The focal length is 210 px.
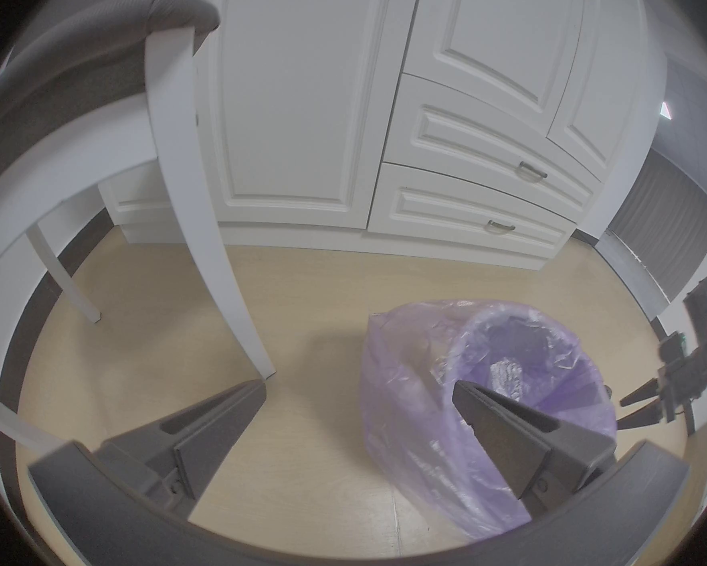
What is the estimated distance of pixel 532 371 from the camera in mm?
189

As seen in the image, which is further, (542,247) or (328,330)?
(542,247)

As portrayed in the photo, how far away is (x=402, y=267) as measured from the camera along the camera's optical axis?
0.58m

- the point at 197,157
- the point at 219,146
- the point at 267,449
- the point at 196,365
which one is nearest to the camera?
the point at 197,157

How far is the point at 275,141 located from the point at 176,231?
42.4cm

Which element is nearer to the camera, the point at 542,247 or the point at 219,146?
the point at 219,146

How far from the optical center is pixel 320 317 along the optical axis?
433mm

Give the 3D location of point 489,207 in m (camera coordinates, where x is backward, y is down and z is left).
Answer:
(-0.485, -0.206, -0.371)

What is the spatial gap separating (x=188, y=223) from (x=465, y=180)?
53.7 cm

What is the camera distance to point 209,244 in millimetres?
132

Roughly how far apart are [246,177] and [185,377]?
1.384 ft

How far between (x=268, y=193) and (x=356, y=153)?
0.22 metres

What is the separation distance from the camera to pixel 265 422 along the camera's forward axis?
0.906 ft

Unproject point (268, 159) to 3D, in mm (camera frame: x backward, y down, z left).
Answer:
(-378, -258, 179)

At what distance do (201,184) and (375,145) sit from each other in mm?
373

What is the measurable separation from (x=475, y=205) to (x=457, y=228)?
0.259 ft

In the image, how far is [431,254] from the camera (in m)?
0.62

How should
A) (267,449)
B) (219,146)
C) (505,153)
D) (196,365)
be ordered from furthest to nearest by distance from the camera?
(505,153) > (219,146) > (196,365) > (267,449)

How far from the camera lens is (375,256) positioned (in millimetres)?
598

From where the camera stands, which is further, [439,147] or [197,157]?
[439,147]

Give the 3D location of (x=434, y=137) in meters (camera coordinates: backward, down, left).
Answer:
(-0.358, -0.302, -0.166)

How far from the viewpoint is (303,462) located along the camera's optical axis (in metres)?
0.24

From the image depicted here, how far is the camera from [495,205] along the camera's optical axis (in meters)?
0.48
